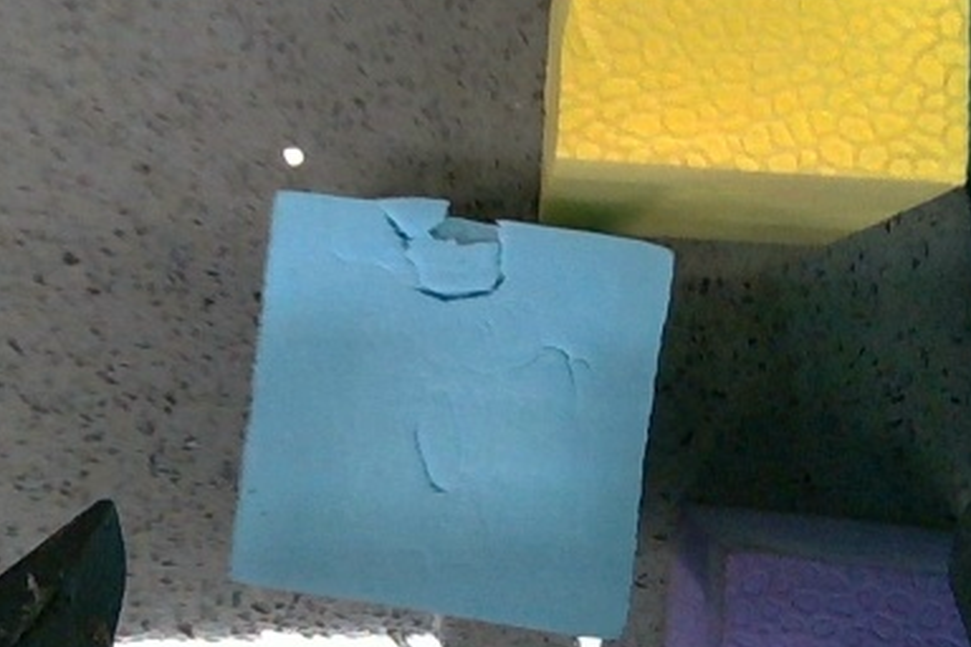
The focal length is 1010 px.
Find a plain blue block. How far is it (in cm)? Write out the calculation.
Location: (453, 372)
Opposite edges: (256, 383), (647, 436)
Size in pixels = √((647 - 256)² + (436 - 383)²) = 395 px
Actual size ≈ 5.5 cm
Distance = focal length × actual size / size in pixels = 1010 × 5.5 / 395 = 14.1 cm
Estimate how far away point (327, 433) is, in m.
0.14
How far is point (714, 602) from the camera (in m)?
0.14
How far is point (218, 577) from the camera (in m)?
0.20
